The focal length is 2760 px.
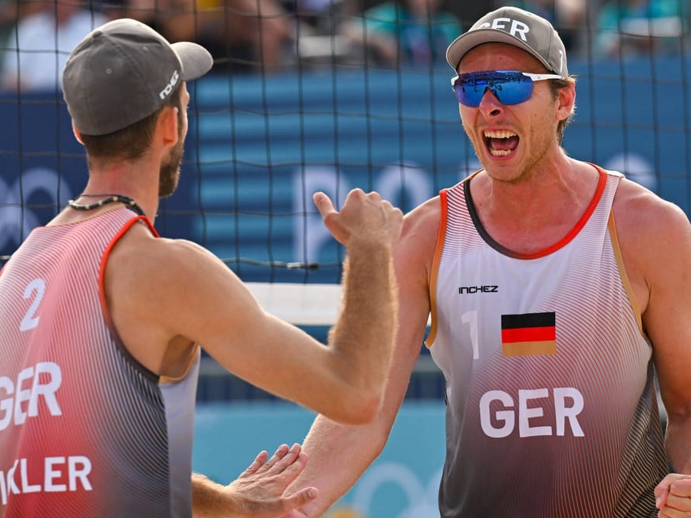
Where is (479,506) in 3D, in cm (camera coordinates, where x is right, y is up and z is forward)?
(40, -74, 823)

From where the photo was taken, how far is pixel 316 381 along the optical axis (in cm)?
638

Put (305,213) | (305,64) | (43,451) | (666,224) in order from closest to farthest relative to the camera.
1. (43,451)
2. (666,224)
3. (305,213)
4. (305,64)

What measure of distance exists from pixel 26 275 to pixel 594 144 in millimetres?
11152

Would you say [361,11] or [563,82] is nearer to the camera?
[563,82]

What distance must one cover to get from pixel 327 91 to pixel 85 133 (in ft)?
37.2

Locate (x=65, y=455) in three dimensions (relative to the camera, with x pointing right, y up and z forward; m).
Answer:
(-0.63, -0.44, 6.23)

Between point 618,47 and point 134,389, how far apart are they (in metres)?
14.5

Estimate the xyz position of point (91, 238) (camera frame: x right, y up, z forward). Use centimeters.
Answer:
(-59, 5, 639)

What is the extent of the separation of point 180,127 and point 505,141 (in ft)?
5.57

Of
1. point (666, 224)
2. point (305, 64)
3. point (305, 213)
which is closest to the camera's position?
point (666, 224)

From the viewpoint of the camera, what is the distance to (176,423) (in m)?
6.39

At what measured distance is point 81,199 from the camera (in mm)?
6657

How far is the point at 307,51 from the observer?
2060 cm

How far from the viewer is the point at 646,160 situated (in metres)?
17.9

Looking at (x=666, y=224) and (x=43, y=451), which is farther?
(x=666, y=224)

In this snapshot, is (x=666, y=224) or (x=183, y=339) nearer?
(x=183, y=339)

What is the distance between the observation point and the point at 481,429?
8.18 metres

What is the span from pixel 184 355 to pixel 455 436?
2040mm

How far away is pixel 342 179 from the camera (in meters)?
17.8

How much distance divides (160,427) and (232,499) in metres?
1.04

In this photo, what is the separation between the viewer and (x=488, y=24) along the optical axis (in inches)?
324

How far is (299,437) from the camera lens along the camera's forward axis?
1460cm
